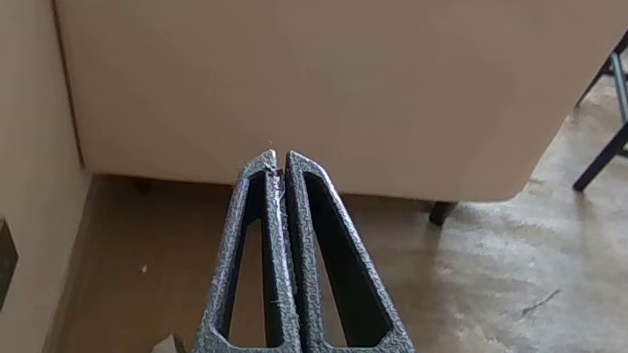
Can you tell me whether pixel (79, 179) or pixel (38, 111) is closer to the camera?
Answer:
pixel (38, 111)
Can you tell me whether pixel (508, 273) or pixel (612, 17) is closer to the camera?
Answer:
pixel (612, 17)
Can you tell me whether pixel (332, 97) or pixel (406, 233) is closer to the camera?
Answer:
pixel (332, 97)
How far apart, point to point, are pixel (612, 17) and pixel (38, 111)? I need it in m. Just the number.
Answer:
0.816
